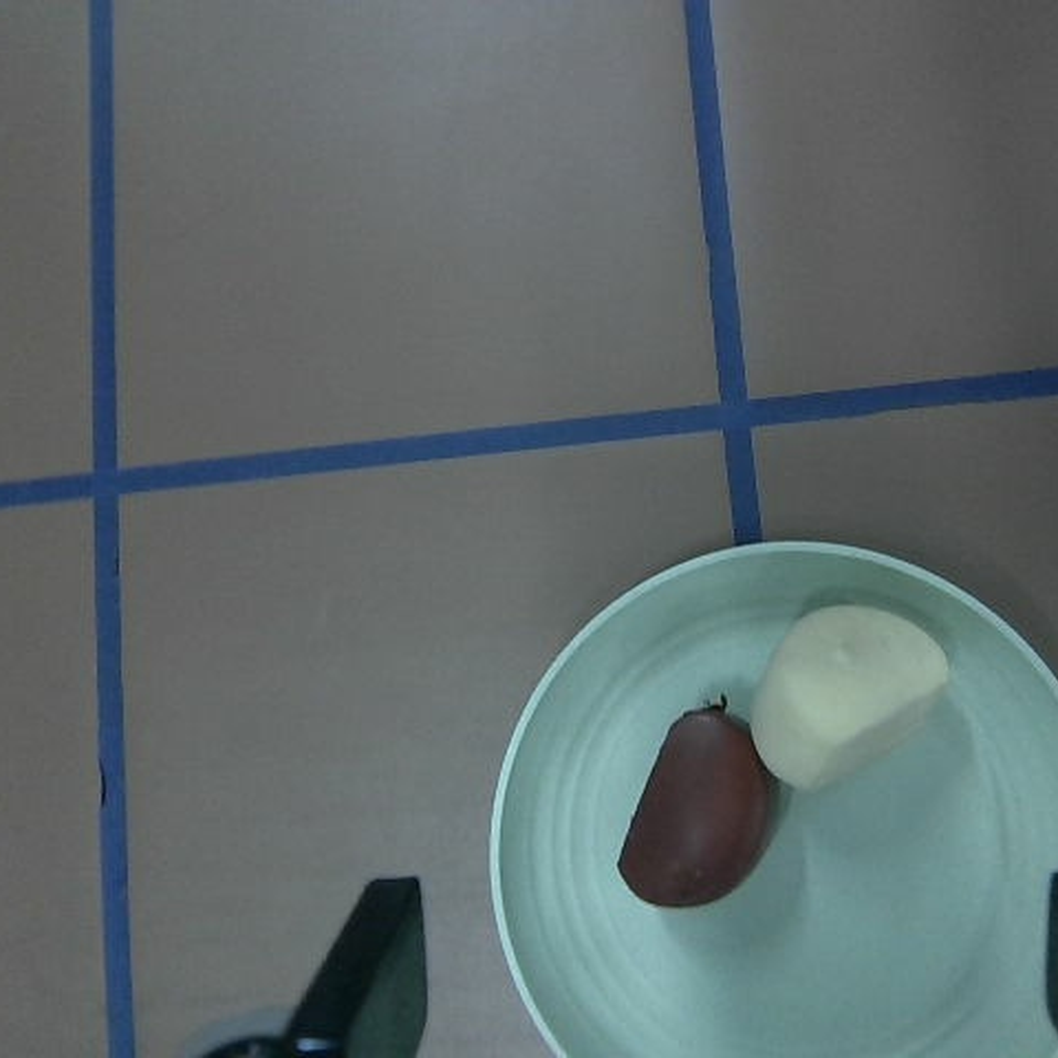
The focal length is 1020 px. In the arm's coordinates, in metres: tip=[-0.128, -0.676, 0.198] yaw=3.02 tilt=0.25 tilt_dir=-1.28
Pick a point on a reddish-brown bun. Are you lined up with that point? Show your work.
Reddish-brown bun: pixel (695, 805)
Where the gripper would land: (742, 780)
Error right in the image: about -0.014 m
Error up in the image: about -0.008 m
Image right, in the arm's axes = (cos(yaw), sin(yaw)) = (cos(3.02), sin(3.02)) = (-0.993, 0.121)
Image up, in the arm's axes = (-sin(yaw), cos(yaw)) = (-0.121, -0.993)
Move = error right * image right + error up * image up = -0.014 * (-0.993, 0.121) + (-0.008) * (-0.121, -0.993) = (0.015, 0.006) m
New position = tip + move = (-0.128, -0.676) + (0.015, 0.006) = (-0.113, -0.670) m
Distance to move = sqrt(0.015^2 + 0.006^2) = 0.016 m
Lined up (within 0.02 m)? 0.016 < 0.02, so yes
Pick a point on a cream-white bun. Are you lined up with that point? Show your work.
Cream-white bun: pixel (851, 697)
Where the gripper would land: (742, 780)
Error right in the image: about 0.033 m
Error up in the image: about 0.025 m
Image right, in the arm's axes = (cos(yaw), sin(yaw)) = (cos(3.02), sin(3.02)) = (-0.993, 0.121)
Image up, in the arm's axes = (-sin(yaw), cos(yaw)) = (-0.121, -0.993)
Move = error right * image right + error up * image up = 0.033 * (-0.993, 0.121) + 0.025 * (-0.121, -0.993) = (-0.036, -0.021) m
New position = tip + move = (-0.128, -0.676) + (-0.036, -0.021) = (-0.164, -0.697) m
Distance to move = sqrt((-0.036)^2 + (-0.021)^2) = 0.042 m
Lined up (within 0.02 m)? 0.042 >= 0.02, so no
